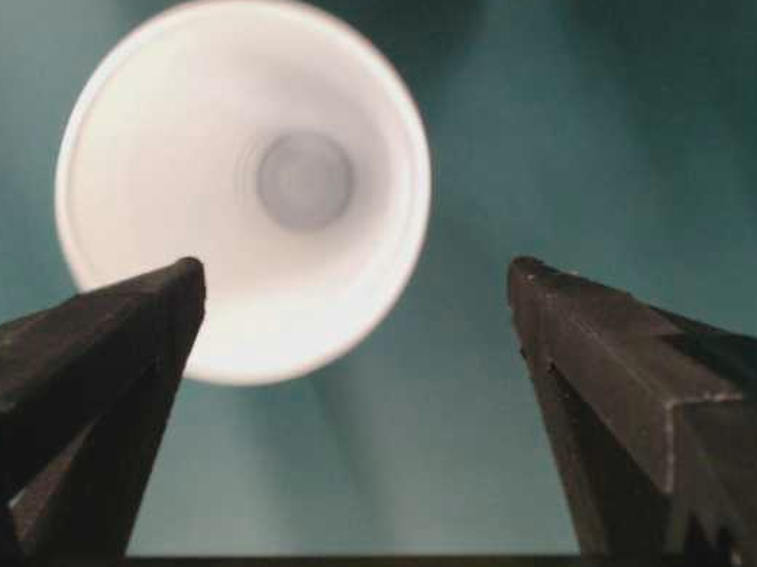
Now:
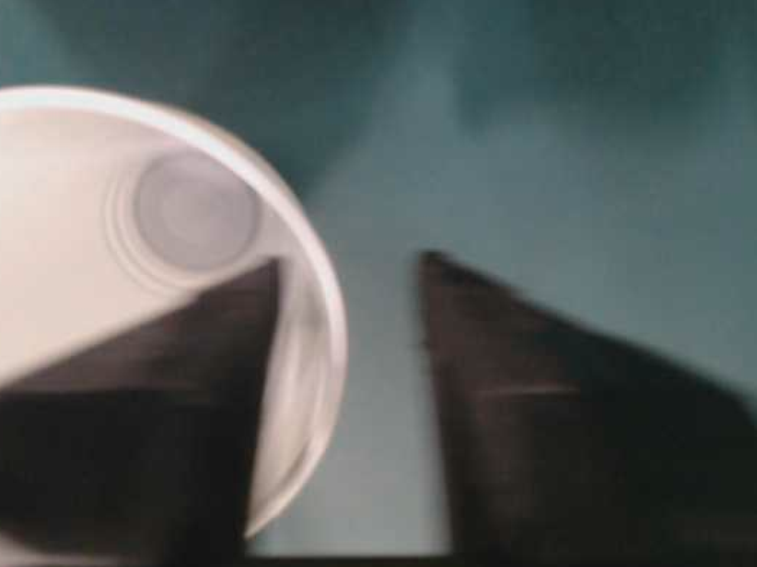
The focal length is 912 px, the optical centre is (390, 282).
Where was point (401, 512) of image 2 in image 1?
[448, 452]
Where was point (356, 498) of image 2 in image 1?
[411, 436]
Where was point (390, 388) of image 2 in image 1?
[444, 337]
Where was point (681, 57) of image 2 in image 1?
[678, 75]
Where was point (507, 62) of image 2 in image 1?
[547, 75]
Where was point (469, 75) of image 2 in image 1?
[518, 84]
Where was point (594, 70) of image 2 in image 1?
[612, 83]
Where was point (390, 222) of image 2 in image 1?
[452, 196]
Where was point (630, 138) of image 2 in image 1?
[640, 136]
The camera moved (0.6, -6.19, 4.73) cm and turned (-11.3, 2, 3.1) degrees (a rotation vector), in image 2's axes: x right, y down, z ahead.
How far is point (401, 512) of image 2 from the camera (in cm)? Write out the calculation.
Same point in image 1: (448, 452)
Lens distortion: small
With the camera's turn undone = (448, 452) rotated by (11.3, -2, -3.1) degrees = (419, 268)
Shift in y = 268 − 512 = -244 px
Pixels from centre = 268 − 282 = -14 px
Depth = (focal length × move down − pixels from centre × move ahead) / shift = (912 × (-6.19) − (-14) × 4.73) / (-244) = (-5645.28 − (-66.22)) / (-244) = -5579.06 / (-244) = 22.9 cm
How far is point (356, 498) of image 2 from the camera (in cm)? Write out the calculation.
Same point in image 1: (411, 436)
Lens distortion: small
With the camera's turn undone = (411, 436) rotated by (11.3, -2, -3.1) degrees = (382, 254)
Shift in y = 254 − 498 = -244 px
Pixels from centre = 254 − 282 = -28 px
Depth = (focal length × move down − pixels from centre × move ahead) / shift = (912 × (-6.19) − (-28) × 4.73) / (-244) = (-5645.28 − (-132.44)) / (-244) = -5512.84 / (-244) = 22.6 cm
